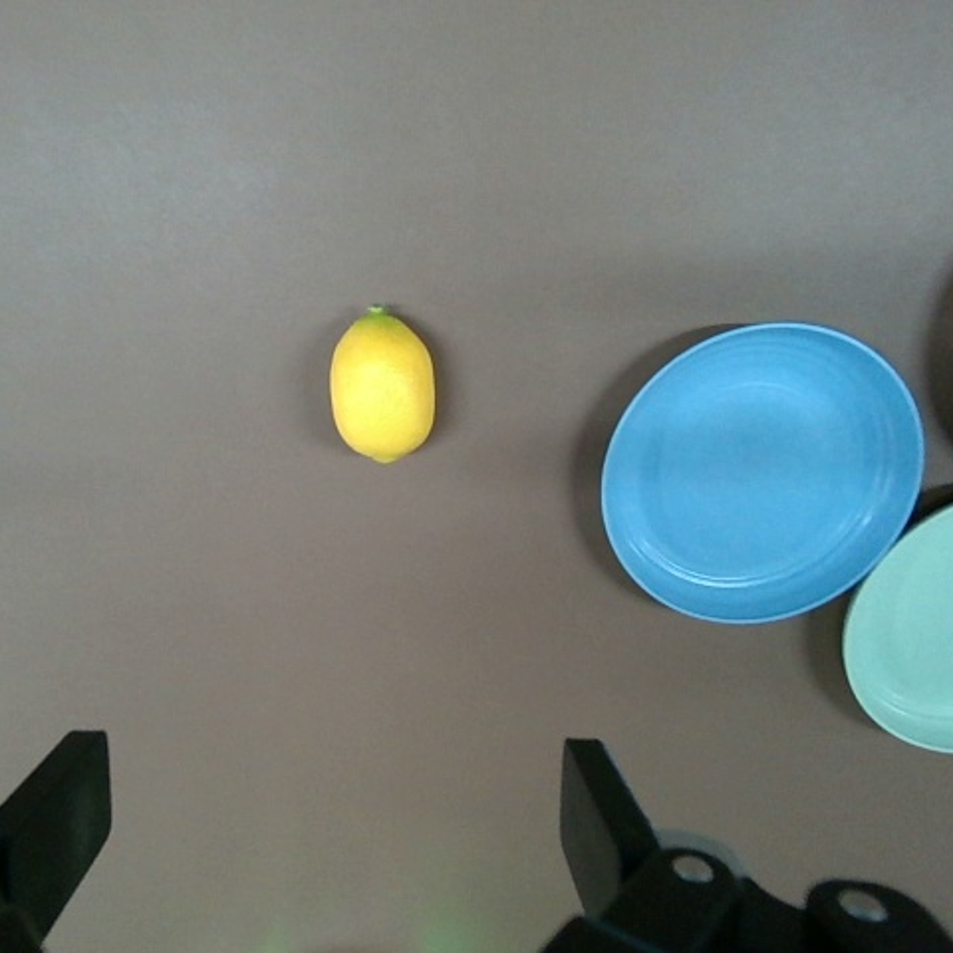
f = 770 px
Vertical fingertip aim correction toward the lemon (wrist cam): up
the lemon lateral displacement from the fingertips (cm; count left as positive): -0.8
